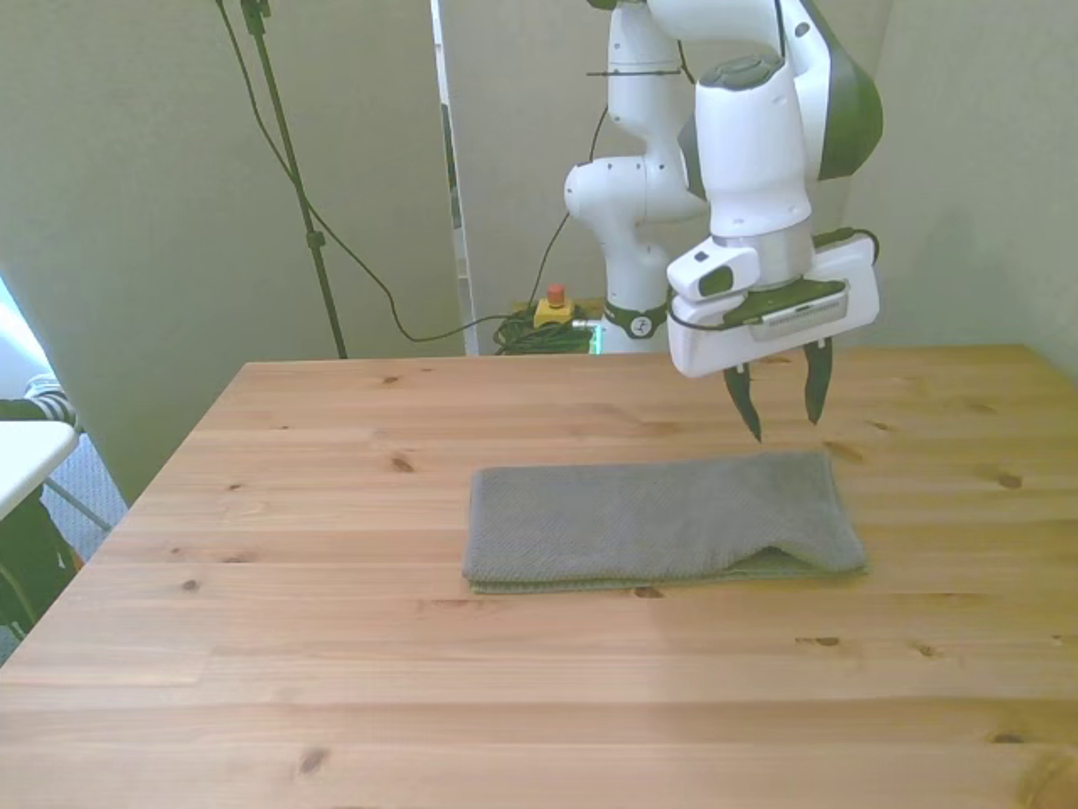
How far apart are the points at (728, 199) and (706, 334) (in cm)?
12.3
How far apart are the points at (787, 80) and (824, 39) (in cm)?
15.5
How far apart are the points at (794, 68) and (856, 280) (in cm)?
23.1
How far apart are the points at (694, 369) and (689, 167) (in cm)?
18.6
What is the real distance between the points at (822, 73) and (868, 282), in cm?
19.3
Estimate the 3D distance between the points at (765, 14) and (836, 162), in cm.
19.1
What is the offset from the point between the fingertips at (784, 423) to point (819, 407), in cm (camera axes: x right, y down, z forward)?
3.0, -1.8, -1.7
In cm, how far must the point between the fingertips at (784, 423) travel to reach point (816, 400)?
4.1
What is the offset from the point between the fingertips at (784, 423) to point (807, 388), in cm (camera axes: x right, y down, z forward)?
1.7, -3.7, -1.8
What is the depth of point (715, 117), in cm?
53.2
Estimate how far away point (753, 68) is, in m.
0.528
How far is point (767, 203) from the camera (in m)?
0.550
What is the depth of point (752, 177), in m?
0.538
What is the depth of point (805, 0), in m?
0.645
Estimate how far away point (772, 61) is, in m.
0.530
